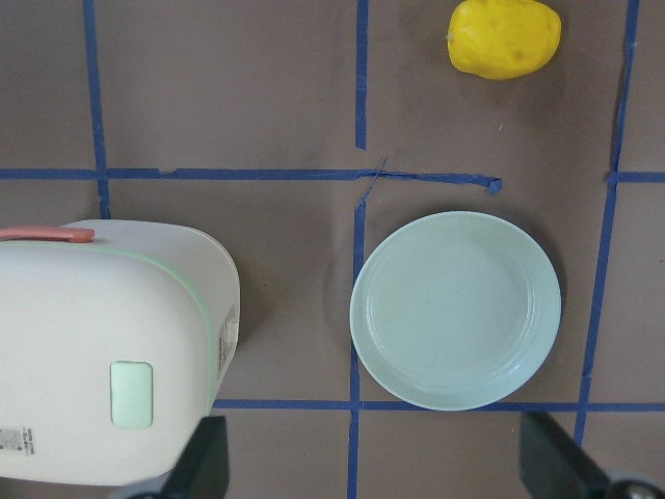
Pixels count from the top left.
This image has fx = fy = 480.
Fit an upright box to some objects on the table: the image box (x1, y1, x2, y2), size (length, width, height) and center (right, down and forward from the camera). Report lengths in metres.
1. light green plate: [350, 212, 561, 411]; [0.194, 0.192, 0.021]; [0.118, 0.061, 0.467] m

